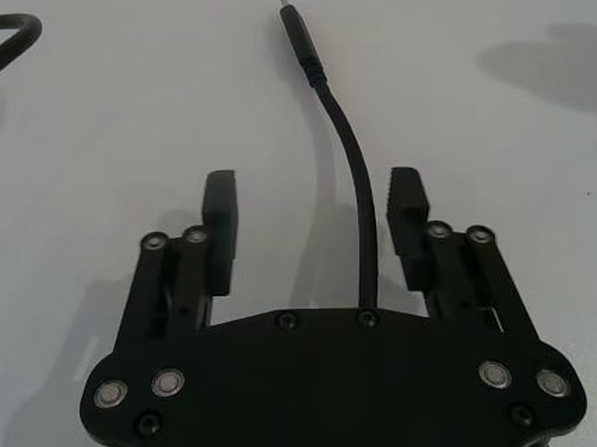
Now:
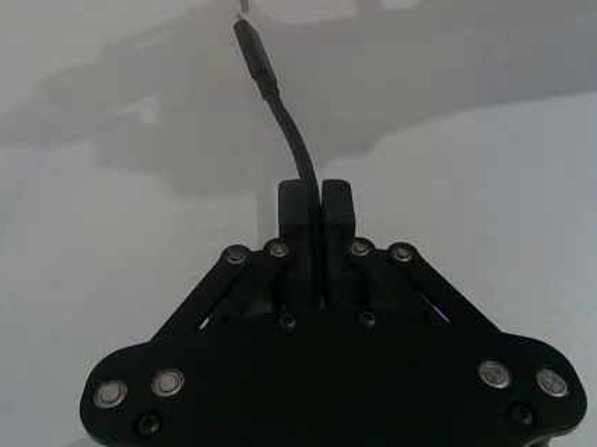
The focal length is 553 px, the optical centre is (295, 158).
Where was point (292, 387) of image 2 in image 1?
on the gripper
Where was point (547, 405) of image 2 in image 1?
on the gripper
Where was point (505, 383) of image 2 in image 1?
on the gripper
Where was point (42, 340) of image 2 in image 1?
hidden
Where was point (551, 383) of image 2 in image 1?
on the gripper
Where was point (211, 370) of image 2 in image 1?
on the gripper
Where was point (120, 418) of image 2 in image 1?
on the gripper
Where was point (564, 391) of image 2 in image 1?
on the gripper
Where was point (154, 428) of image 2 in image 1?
on the gripper
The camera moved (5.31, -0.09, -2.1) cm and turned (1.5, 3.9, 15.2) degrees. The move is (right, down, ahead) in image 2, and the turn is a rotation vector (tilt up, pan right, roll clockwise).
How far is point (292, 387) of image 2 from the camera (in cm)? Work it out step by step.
In image 1: it moves with the camera, so can't triangulate
Depth ≈ 10.3 cm
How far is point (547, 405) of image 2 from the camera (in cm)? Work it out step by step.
In image 1: it moves with the camera, so can't triangulate
Depth ≈ 9.9 cm
